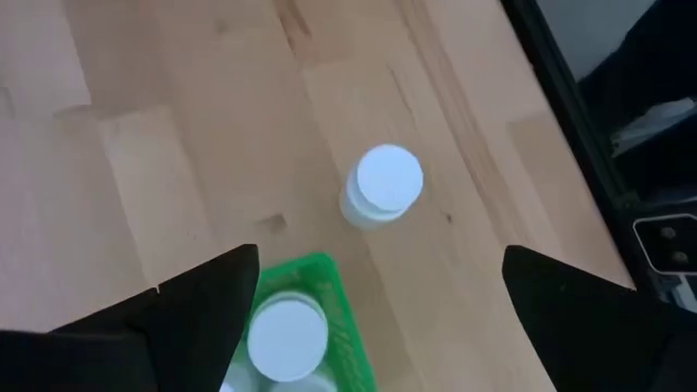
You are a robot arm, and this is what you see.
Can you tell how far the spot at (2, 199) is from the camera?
approx. 0.216m

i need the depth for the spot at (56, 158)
approx. 0.225m

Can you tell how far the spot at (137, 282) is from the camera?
approx. 0.215m

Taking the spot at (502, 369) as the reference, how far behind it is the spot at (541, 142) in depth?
approx. 0.040m

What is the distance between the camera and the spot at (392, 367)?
approx. 0.222m

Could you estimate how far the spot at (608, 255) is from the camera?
approx. 0.258m

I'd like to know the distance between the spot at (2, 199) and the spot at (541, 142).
approx. 0.369m

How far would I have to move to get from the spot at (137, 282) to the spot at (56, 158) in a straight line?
approx. 0.098m

